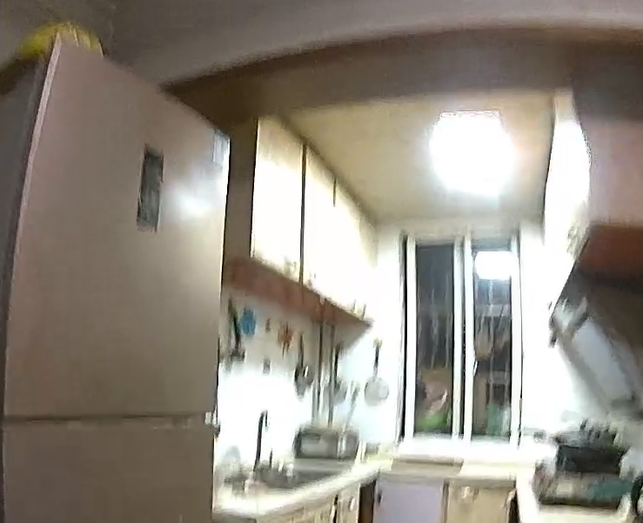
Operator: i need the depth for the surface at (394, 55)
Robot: Estimated at 1.43 m.
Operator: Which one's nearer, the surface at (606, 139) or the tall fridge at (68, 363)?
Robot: Closer: the tall fridge at (68, 363)
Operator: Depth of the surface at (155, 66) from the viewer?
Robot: Maybe 1.72 m.
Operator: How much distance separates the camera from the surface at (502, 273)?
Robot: 3.41 m from the camera.
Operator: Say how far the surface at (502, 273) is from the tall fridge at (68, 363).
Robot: Close to 3.05 m.
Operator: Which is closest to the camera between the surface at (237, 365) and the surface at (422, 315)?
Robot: The surface at (237, 365) is nearer the lens.
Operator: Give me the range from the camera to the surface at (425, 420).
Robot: Around 3.35 m.
